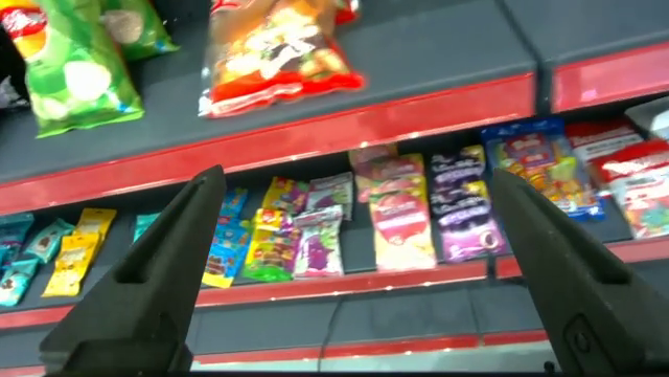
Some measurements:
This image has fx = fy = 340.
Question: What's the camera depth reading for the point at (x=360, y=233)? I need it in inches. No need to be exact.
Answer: 28 inches.

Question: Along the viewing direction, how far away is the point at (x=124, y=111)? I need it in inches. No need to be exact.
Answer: 17 inches.

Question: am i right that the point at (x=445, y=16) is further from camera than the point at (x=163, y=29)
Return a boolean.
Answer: False

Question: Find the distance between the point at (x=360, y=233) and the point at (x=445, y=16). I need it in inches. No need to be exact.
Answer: 17 inches.

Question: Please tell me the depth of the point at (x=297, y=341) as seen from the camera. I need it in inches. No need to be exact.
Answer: 40 inches.

